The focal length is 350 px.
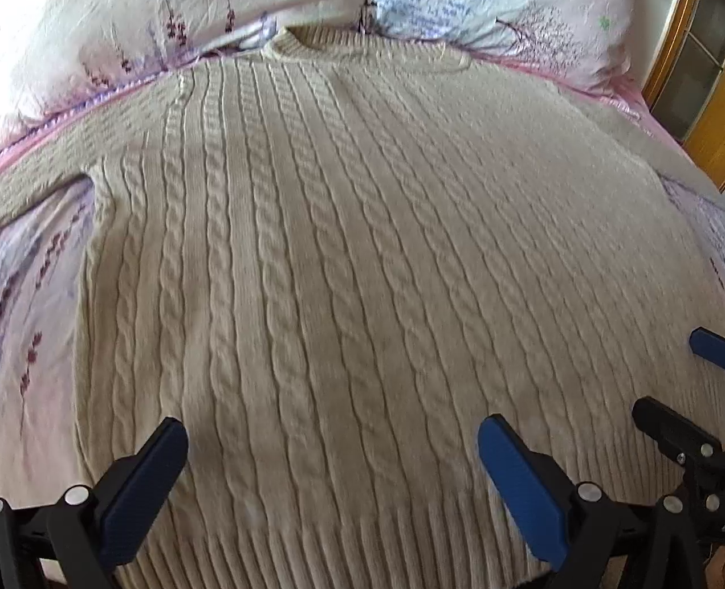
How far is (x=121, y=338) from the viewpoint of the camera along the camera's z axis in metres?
0.129

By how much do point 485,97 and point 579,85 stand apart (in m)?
0.244

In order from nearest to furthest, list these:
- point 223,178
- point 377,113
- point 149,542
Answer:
point 149,542 < point 223,178 < point 377,113

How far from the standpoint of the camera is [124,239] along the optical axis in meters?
0.156

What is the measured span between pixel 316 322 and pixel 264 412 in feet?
0.138

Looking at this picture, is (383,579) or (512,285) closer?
(383,579)

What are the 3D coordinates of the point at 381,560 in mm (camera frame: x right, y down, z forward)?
(9, 92, 97)

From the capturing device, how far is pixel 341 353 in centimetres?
13.6

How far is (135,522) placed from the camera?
0.059 metres

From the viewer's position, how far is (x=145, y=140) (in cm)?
20.7

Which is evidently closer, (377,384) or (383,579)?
(383,579)

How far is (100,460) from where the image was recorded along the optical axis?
0.329 feet

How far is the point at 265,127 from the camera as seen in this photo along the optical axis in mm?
218

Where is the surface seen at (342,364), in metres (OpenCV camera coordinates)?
(-0.008, 0.027, 0.134)

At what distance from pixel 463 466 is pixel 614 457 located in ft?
0.270

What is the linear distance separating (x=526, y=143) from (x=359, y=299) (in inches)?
8.18

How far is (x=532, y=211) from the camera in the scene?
198 millimetres
